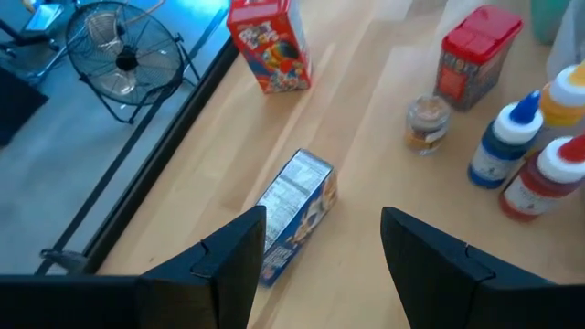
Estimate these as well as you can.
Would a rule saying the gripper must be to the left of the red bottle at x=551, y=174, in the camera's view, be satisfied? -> yes
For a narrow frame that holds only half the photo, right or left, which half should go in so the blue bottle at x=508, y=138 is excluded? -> left
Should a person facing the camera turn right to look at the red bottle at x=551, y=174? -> no
